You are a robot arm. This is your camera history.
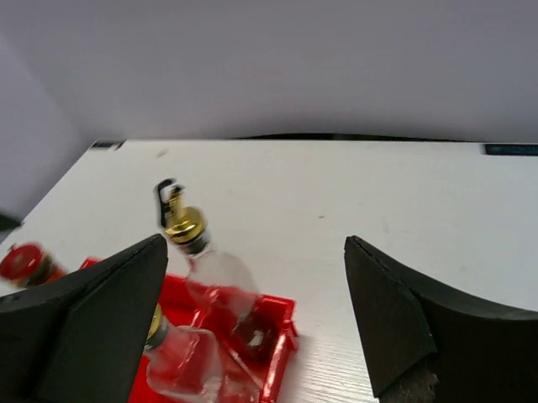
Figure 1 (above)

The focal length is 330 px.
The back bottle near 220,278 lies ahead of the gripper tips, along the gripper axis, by 64 mm.
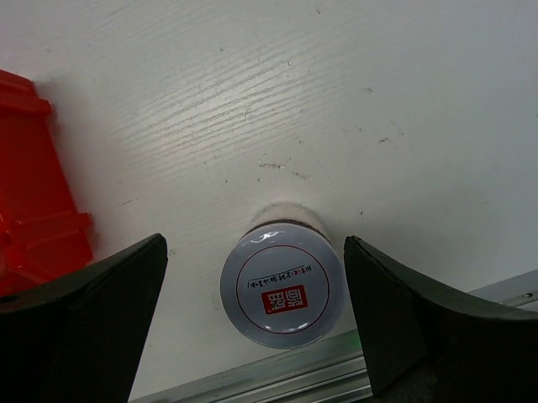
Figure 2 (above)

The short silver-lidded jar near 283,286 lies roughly 27 mm from the fingertips.
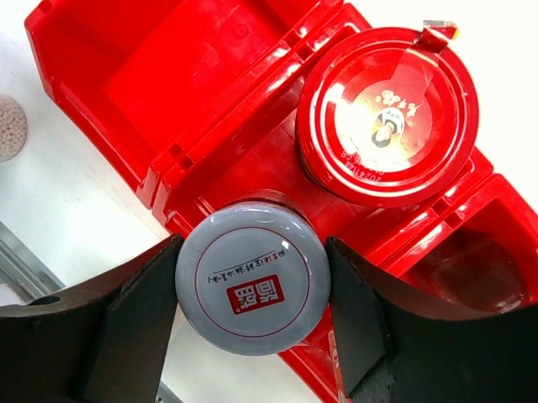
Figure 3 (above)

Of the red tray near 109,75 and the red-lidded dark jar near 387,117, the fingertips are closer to the red-lidded dark jar.
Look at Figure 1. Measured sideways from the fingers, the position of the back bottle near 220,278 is 41 mm left.
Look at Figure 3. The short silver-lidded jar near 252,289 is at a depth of 121 mm.
